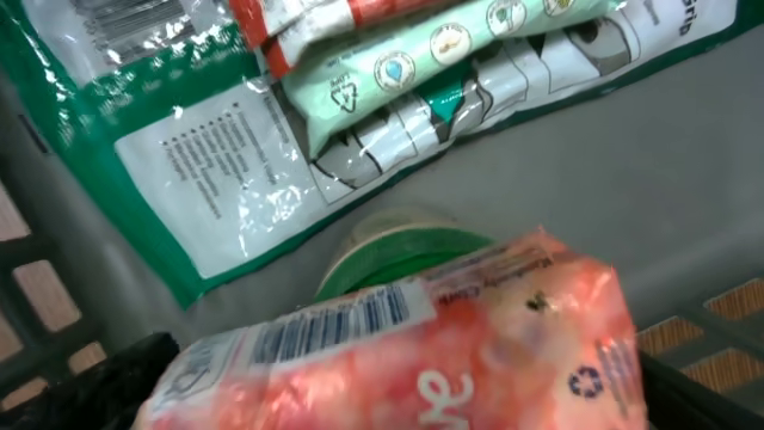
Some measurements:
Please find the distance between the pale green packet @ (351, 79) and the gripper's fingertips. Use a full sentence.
From the fingertips, the distance to the pale green packet @ (351, 79) comes to 8.2 centimetres.

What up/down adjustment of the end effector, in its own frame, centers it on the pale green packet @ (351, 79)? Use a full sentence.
The up/down offset of the pale green packet @ (351, 79) from the tool axis, in the tool frame, is 5.7 centimetres up.

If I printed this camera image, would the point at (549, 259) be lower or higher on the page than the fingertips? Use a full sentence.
The point at (549, 259) is higher in the camera image.

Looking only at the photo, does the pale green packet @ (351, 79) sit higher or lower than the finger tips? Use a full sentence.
The pale green packet @ (351, 79) is higher in the photo.

